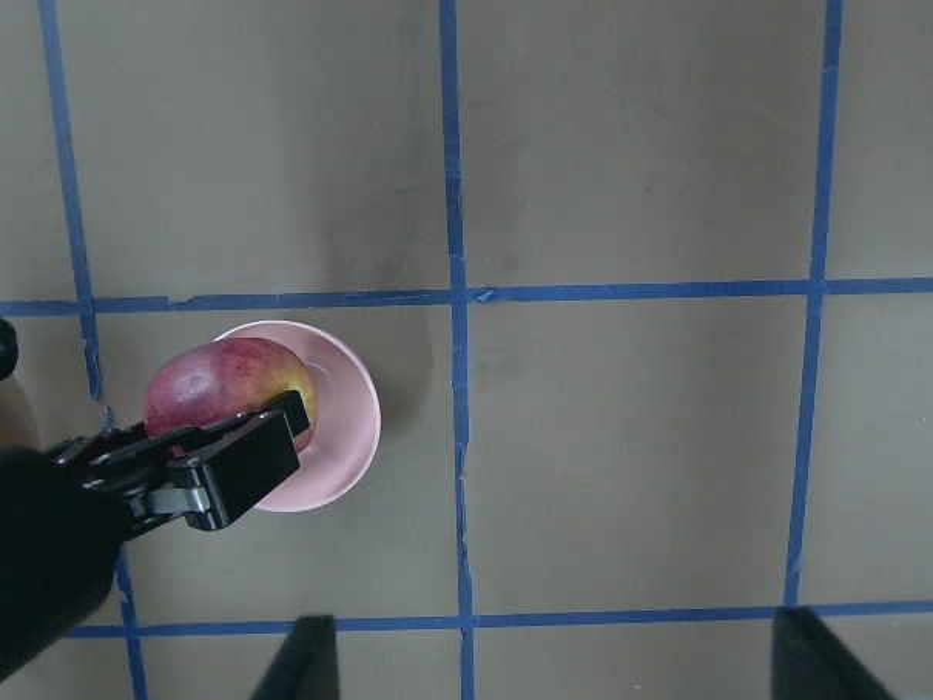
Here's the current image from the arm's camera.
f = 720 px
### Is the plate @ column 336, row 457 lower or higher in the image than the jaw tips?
higher

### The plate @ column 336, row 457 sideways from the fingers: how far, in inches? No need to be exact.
left: 5 in

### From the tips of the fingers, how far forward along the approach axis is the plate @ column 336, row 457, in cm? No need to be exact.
approx. 31 cm

